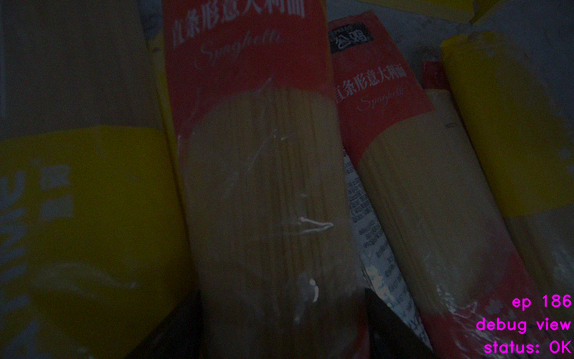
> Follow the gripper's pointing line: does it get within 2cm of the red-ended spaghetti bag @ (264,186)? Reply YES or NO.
NO
